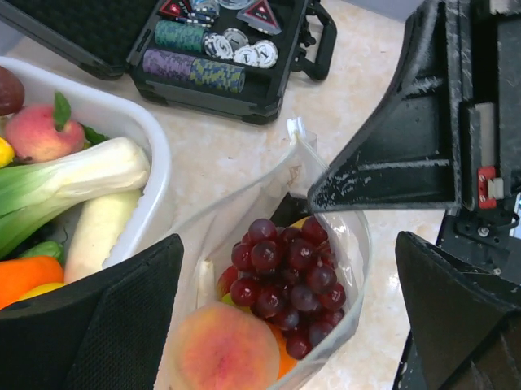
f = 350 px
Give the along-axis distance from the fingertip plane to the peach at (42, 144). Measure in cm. 19.2
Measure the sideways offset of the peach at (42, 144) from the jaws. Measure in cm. left 25.9
